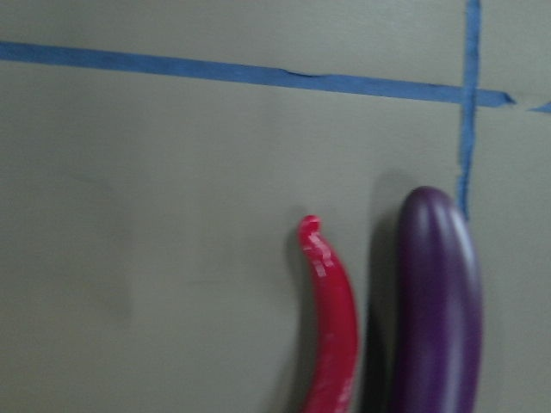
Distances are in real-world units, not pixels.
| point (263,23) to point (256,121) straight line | 0.055 m |
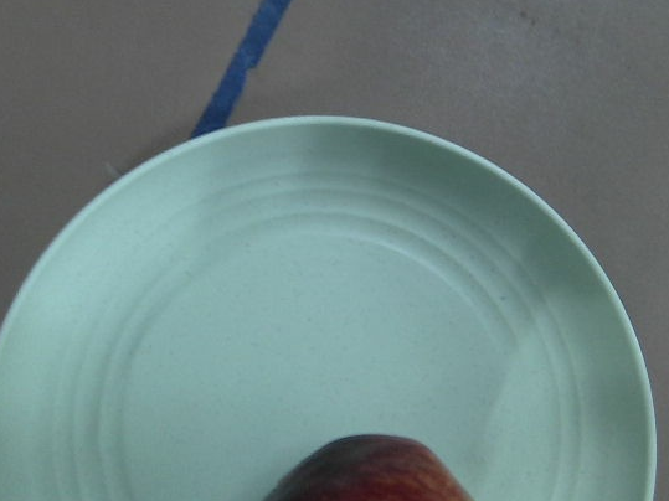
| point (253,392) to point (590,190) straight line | 0.151 m |
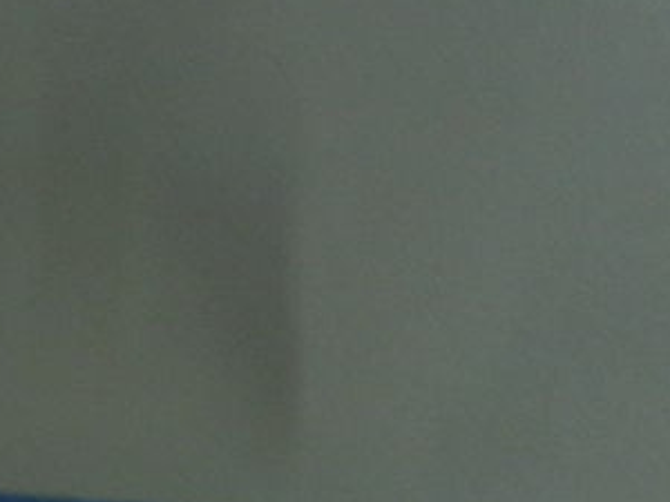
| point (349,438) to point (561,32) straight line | 0.107 m |
